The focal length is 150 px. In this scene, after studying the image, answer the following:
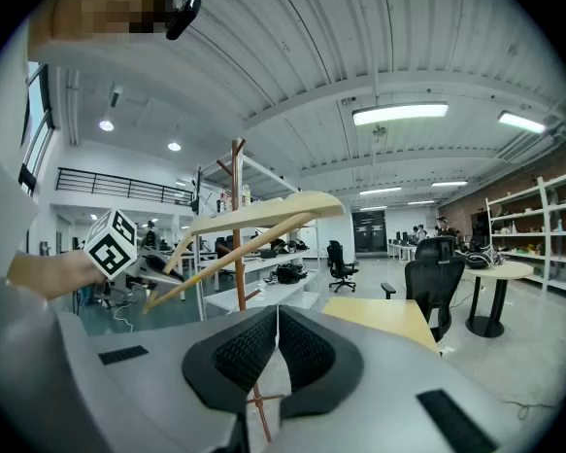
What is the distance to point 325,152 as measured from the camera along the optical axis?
2.754m

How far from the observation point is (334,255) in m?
3.177

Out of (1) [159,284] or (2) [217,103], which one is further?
(2) [217,103]

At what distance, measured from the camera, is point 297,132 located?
216.4 cm

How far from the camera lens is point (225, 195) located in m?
1.176

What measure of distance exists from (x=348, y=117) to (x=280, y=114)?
3.345 feet

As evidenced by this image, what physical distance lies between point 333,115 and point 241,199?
186.9cm

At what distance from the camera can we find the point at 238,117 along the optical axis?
5.621 feet

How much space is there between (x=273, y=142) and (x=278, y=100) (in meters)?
0.877

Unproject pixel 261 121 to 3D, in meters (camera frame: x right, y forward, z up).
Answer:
(-0.265, 1.660, 1.352)

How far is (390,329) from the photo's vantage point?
555 mm

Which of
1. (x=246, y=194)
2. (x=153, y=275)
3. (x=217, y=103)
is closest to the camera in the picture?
(x=153, y=275)

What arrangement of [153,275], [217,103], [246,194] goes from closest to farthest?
1. [153,275]
2. [246,194]
3. [217,103]

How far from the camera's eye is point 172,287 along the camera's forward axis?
24.3 cm

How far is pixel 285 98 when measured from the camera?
149.4 cm

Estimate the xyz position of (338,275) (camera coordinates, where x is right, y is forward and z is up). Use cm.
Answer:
(122.4, 304.7, -107.3)

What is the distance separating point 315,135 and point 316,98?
3.030 ft

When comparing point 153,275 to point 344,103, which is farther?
point 344,103

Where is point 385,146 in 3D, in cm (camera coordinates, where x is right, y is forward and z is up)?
(204.5, 241.4, 160.7)

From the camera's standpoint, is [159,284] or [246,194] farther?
[246,194]

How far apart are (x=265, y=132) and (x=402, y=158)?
2.852m

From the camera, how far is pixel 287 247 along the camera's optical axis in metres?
1.881

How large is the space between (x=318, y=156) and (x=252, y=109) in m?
1.720
